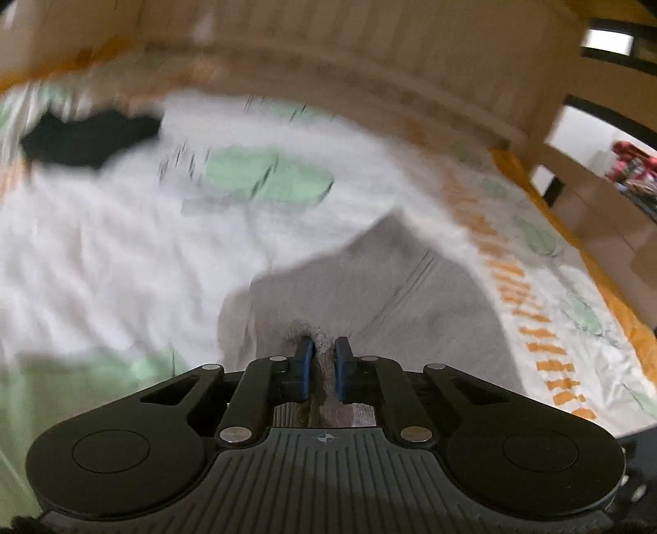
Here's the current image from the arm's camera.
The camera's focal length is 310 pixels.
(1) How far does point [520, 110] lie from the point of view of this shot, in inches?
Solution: roughly 39.2 in
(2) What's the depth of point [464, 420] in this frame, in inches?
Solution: roughly 2.4 in
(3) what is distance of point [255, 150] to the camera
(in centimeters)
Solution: roughly 53.4 cm
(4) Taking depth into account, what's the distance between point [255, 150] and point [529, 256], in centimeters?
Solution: roughly 57.5 cm
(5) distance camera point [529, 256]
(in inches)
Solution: roughly 20.1 in
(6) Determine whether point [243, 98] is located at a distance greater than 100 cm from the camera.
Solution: nope
